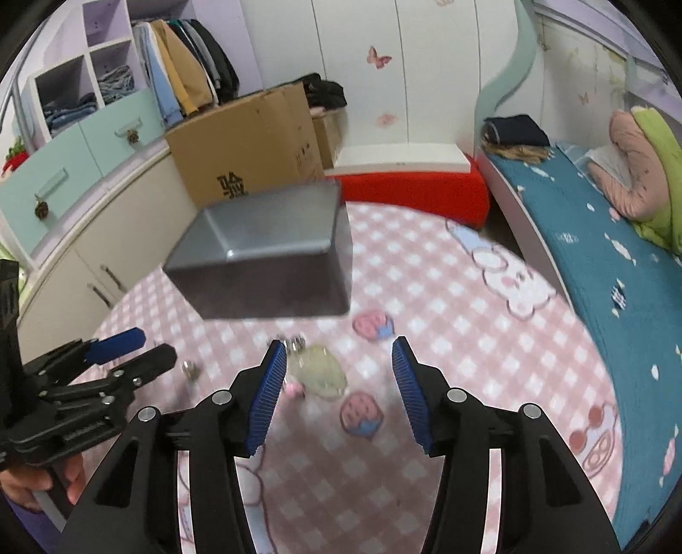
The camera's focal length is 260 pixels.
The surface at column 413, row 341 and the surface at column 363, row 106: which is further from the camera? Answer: surface at column 363, row 106
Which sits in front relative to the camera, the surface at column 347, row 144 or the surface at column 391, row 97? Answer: surface at column 391, row 97
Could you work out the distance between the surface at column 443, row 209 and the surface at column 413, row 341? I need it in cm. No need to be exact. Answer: 118
